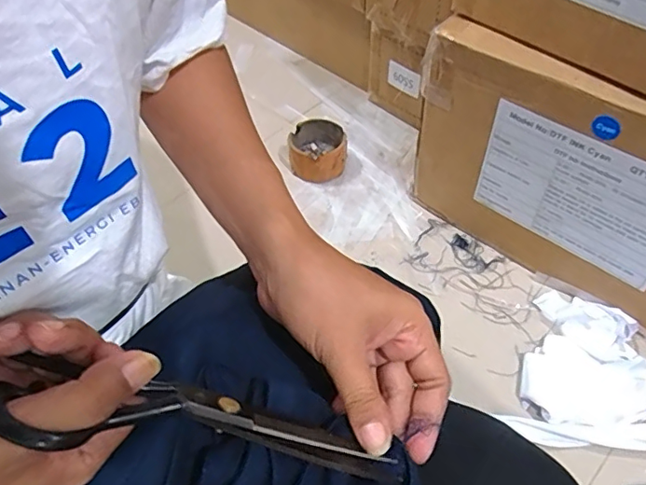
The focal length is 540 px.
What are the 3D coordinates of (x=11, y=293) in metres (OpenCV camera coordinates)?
(-0.162, 0.026, 0.280)

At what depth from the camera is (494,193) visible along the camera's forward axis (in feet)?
2.066

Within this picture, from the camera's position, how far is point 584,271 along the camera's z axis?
2.000 ft

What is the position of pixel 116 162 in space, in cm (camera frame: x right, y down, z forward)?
(-11.0, -4.3, 28.8)

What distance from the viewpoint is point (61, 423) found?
0.783ft

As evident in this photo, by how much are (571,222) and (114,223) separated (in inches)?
18.62

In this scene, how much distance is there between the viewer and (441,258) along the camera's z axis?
685mm

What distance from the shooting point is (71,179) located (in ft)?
0.882

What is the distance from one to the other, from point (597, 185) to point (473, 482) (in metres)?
0.323

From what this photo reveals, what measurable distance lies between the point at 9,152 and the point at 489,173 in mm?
505

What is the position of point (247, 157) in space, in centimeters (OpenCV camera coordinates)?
(-5.2, -5.8, 36.9)

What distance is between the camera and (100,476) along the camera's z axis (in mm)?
289

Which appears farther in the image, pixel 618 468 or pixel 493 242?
pixel 493 242

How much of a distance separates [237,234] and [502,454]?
0.249 m

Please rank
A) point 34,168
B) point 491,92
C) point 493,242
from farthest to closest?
point 493,242 > point 491,92 > point 34,168

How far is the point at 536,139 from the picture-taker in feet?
1.793

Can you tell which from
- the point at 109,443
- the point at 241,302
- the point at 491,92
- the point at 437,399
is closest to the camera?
the point at 109,443

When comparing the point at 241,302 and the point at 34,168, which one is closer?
the point at 34,168

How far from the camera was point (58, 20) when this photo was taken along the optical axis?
230mm

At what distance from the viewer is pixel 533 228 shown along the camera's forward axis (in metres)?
0.621

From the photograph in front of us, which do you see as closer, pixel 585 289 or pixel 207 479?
pixel 207 479

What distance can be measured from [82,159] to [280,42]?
2.543 feet

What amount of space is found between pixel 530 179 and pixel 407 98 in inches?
11.68
